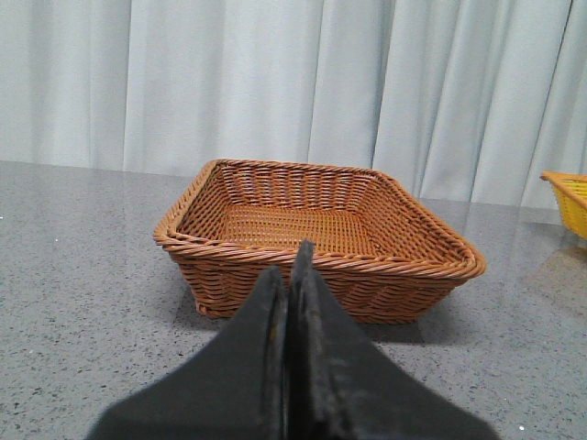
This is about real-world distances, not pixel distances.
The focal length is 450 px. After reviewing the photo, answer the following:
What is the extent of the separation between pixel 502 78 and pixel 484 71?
31 mm

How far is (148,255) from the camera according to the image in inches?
17.53

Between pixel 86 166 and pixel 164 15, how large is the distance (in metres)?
0.289

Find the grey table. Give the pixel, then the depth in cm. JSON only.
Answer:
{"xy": [83, 265], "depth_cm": 41.1}

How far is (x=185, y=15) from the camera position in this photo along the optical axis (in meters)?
0.723

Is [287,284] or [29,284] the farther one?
[29,284]

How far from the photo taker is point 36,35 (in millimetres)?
724

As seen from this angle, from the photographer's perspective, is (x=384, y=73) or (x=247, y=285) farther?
(x=384, y=73)

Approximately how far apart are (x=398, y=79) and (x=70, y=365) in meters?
0.643

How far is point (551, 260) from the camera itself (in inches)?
21.54

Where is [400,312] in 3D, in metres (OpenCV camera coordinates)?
(0.080, 0.085, 0.341)

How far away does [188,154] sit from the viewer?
787mm

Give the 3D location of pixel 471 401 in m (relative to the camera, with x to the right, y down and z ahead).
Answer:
(0.108, 0.123, 0.276)

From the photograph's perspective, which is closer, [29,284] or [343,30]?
[29,284]

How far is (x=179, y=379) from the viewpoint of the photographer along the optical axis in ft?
0.218

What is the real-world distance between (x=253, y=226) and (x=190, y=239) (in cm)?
22.8

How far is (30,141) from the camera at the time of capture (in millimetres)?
775

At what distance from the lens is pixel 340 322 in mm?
89
